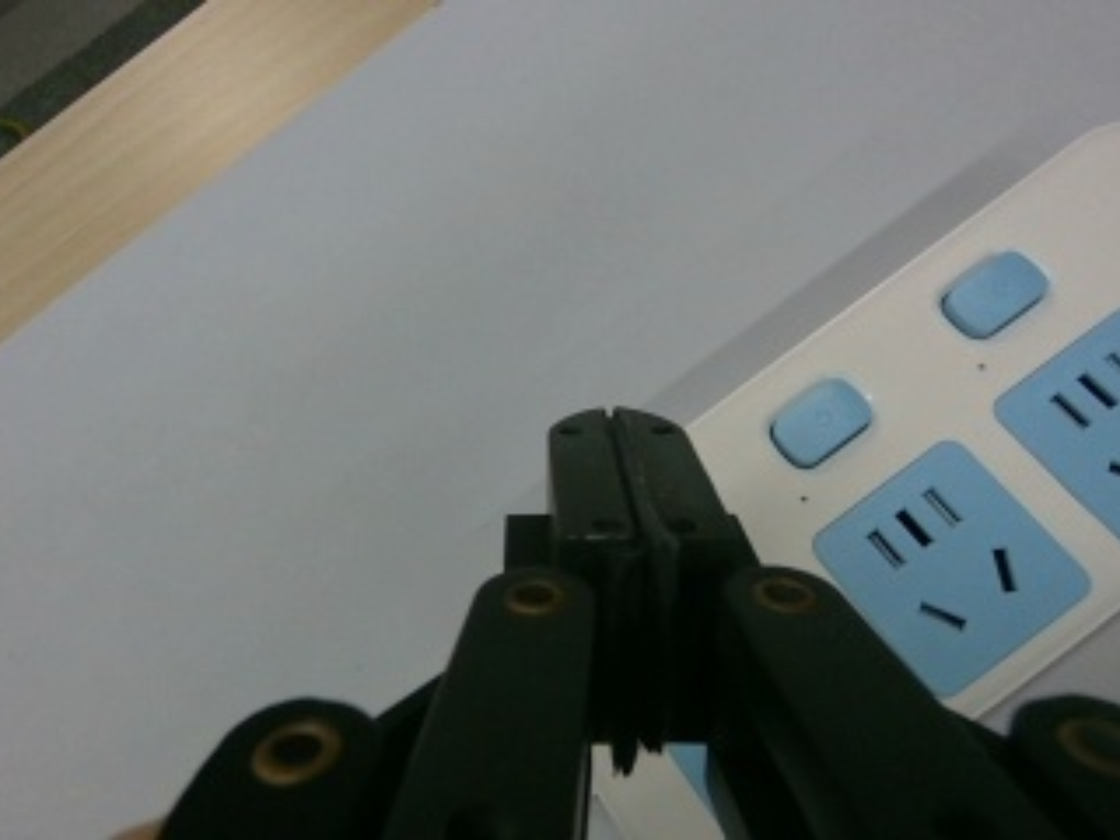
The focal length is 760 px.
Query: Need to know how long the blue button at (820, 421) is before moving on.
Result: 19 millimetres
Query: Do you know how wide the blue button at (820, 421) is?
Result: 13 millimetres
Query: Judging from the image, how far is the strip at (1030, 435) from the blue button at (820, 421)?
Result: 37 millimetres
Query: What's the depth of the strip at (1030, 435) in this frame?
Result: 138 millimetres
